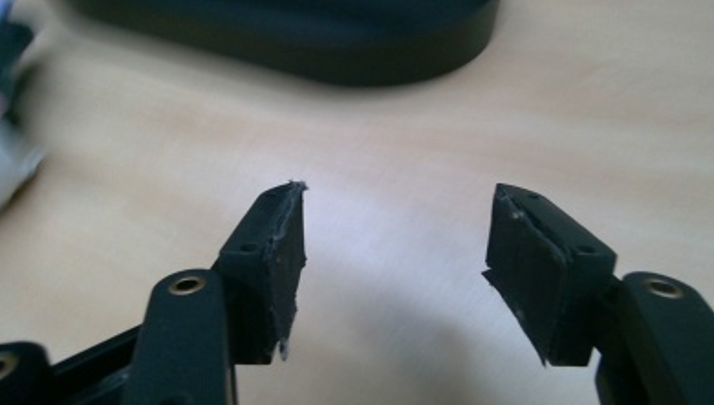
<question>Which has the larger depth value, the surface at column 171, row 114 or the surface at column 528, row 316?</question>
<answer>the surface at column 171, row 114</answer>
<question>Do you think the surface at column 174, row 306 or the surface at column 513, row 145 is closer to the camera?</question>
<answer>the surface at column 174, row 306</answer>
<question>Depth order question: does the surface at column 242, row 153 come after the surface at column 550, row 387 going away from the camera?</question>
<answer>yep</answer>
